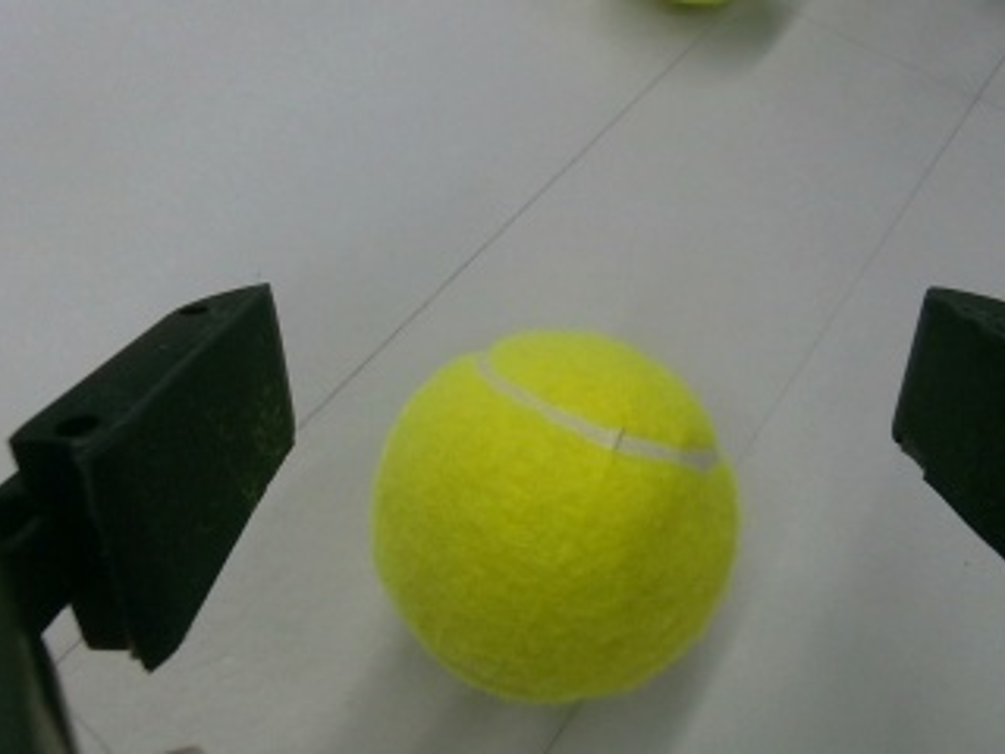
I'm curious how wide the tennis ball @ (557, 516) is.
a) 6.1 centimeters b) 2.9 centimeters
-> a
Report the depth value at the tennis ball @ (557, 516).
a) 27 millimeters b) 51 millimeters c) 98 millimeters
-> c
